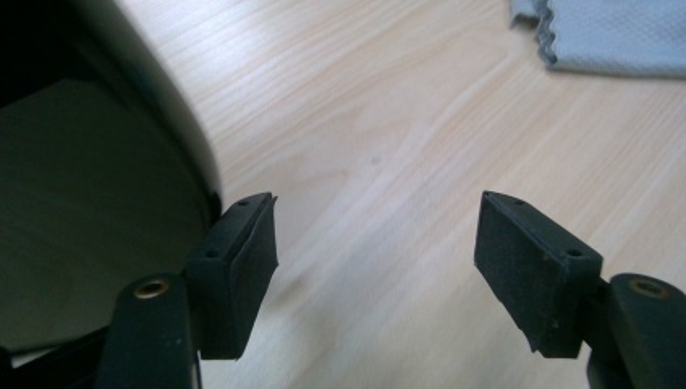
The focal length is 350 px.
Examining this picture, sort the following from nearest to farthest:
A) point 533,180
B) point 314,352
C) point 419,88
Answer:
point 314,352 < point 533,180 < point 419,88

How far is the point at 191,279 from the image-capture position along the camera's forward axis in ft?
0.222

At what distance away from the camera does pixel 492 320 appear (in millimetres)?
126

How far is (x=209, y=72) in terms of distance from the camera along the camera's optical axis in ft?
0.614

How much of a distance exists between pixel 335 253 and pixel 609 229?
110mm

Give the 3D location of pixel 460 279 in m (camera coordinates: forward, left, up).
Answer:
(0.133, -0.044, -0.032)

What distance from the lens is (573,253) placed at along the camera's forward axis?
6.8cm

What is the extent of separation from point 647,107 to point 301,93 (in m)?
0.169

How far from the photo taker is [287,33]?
20.0 cm

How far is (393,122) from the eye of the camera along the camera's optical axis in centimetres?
16.8

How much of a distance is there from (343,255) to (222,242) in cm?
7.1

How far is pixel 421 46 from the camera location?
0.629 ft

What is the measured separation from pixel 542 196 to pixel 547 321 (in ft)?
0.304

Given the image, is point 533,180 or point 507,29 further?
point 507,29

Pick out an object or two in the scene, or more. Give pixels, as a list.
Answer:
- plate (80, 162)

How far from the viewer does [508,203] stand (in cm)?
8.9

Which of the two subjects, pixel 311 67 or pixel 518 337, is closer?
pixel 518 337

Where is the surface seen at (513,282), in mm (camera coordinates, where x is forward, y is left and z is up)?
(81, -39, -20)
